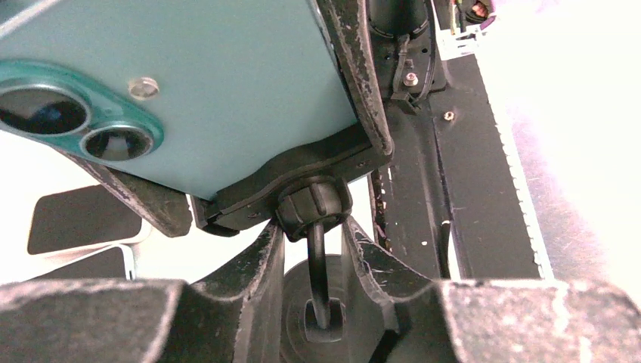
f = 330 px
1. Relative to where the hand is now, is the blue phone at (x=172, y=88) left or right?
left
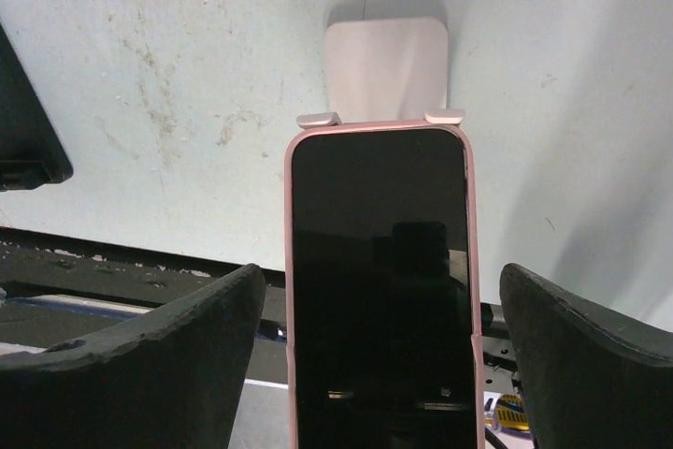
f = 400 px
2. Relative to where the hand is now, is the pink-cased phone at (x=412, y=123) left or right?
right
